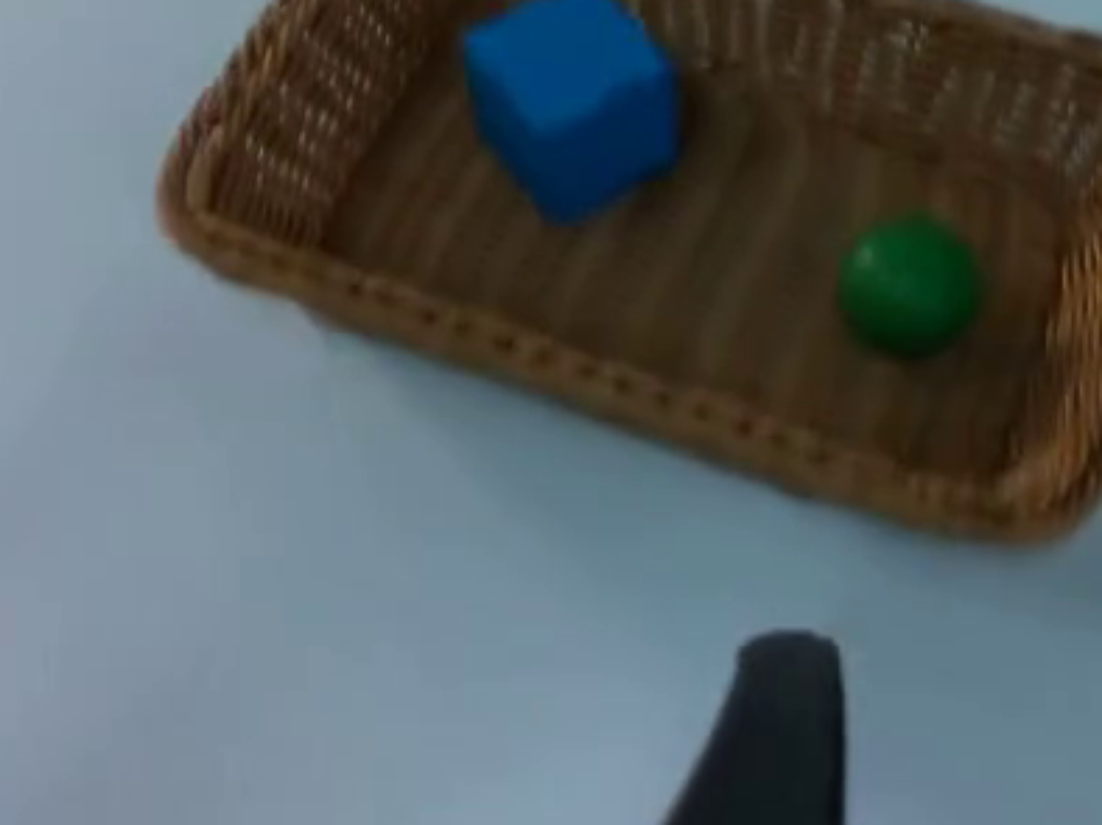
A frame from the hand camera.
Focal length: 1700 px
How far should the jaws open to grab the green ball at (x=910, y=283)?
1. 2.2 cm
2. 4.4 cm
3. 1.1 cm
2.

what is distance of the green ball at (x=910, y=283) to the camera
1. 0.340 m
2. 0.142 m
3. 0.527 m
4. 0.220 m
3.

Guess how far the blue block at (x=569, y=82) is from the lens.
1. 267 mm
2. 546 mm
2.

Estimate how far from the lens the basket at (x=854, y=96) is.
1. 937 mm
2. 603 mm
2.

